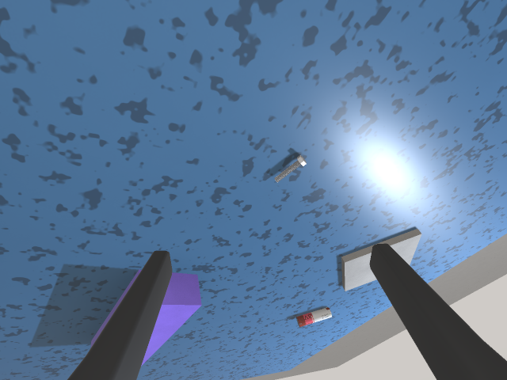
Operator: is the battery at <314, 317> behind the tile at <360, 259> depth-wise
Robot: yes
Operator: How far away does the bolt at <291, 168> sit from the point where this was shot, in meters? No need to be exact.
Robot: ~0.18 m
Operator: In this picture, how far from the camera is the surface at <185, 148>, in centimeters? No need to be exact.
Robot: ~16 cm
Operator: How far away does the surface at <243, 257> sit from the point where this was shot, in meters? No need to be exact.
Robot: ~0.26 m
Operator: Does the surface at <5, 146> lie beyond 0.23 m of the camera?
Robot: no
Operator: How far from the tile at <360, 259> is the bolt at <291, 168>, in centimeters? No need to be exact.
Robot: ~18 cm
